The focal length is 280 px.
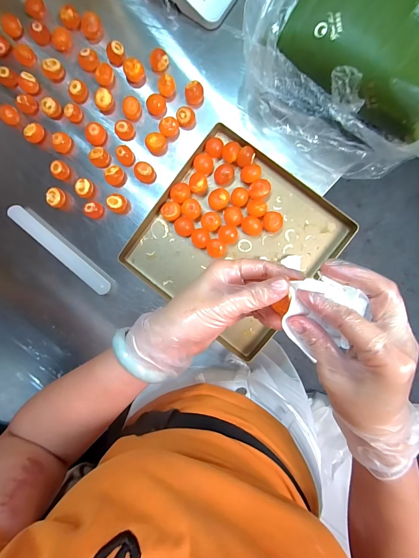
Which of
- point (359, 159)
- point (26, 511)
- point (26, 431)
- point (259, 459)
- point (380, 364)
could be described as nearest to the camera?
point (380, 364)

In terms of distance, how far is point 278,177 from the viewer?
0.46 metres

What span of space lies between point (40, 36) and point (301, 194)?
1.730 feet

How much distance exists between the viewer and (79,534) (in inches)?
6.18

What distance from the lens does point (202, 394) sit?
38.1 centimetres

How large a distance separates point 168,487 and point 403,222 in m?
1.50

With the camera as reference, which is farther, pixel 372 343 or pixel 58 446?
pixel 58 446

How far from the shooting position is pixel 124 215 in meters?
0.50

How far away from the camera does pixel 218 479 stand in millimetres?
216

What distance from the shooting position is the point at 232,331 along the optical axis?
486 mm

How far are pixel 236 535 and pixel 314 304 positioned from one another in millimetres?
158

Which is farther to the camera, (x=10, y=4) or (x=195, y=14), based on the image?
(x=10, y=4)

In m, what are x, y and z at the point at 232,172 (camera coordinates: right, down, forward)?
(0.038, -0.175, 0.455)

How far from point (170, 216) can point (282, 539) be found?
407 millimetres

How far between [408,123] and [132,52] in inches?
27.87

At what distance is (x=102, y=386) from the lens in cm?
26.0

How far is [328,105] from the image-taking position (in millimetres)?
371

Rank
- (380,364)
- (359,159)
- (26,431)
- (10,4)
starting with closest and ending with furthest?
(380,364) → (26,431) → (359,159) → (10,4)

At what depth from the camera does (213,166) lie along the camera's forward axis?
1.532ft

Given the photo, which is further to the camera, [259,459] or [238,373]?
[238,373]

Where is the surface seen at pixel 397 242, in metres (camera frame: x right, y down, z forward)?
(0.903, -0.173, 1.337)

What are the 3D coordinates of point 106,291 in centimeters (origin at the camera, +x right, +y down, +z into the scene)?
(-17.9, 2.1, 48.5)
